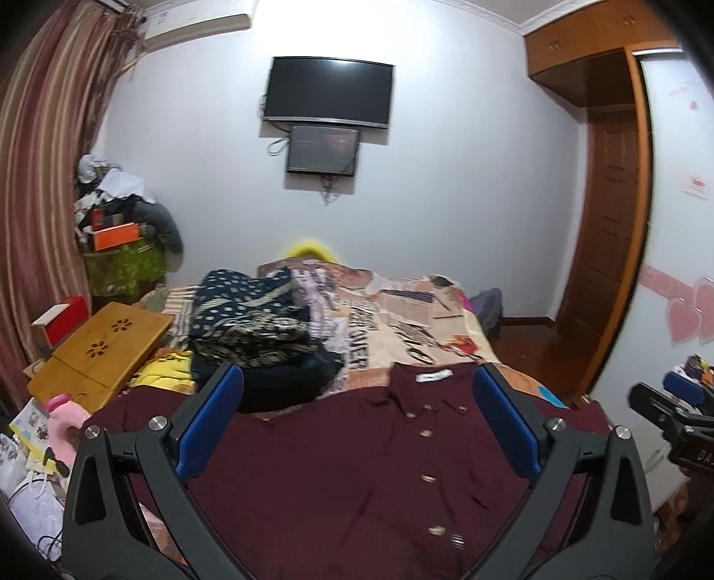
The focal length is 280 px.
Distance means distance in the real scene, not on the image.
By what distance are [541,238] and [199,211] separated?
242.0 cm

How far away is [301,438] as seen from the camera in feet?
1.18

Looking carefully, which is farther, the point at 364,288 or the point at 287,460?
the point at 364,288

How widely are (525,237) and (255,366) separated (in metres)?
2.02

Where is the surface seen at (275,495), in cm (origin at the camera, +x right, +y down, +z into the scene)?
(-9.9, 24.6, 24.8)

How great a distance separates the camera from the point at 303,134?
130.6cm

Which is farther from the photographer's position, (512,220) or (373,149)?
(512,220)

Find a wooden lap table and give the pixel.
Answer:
(103,348)

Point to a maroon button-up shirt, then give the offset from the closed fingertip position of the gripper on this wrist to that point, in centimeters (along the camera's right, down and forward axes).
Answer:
(339, 469), offset (-2.3, 19.0, 15.9)

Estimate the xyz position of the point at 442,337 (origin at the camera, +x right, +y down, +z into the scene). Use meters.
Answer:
(0.261, 0.150, 0.811)

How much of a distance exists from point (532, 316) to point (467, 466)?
2.23m

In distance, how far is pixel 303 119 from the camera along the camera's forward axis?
127.6 cm

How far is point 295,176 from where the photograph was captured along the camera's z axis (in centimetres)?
145.4

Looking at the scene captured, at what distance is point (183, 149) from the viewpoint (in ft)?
4.18

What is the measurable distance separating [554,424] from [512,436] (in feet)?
0.05

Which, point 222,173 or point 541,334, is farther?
point 541,334

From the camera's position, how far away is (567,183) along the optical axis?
1629mm

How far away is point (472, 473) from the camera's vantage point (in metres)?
0.26

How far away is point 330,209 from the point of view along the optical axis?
154.9cm
